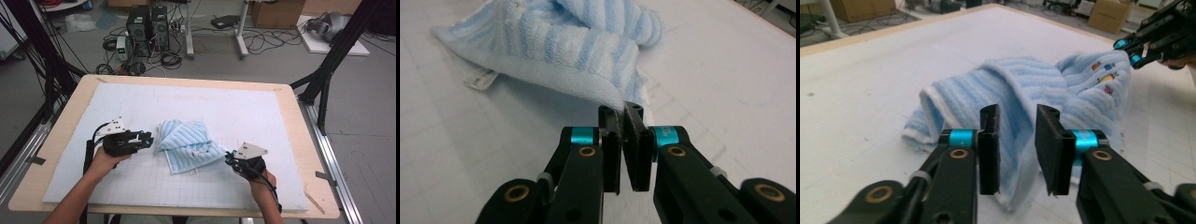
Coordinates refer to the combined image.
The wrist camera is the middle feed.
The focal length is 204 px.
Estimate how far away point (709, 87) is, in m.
0.208
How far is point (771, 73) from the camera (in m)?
0.242
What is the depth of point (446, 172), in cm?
12.0
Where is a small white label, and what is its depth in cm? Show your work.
Position in the image: (481, 78)
Endpoints: (463, 80), (493, 80)
Size in pixels = 493 − 463 = 30 px
Real size ≈ 2.2 cm
Distance = focal length × real size / size in pixels = 204 × 2.2 / 30 = 15.0 cm
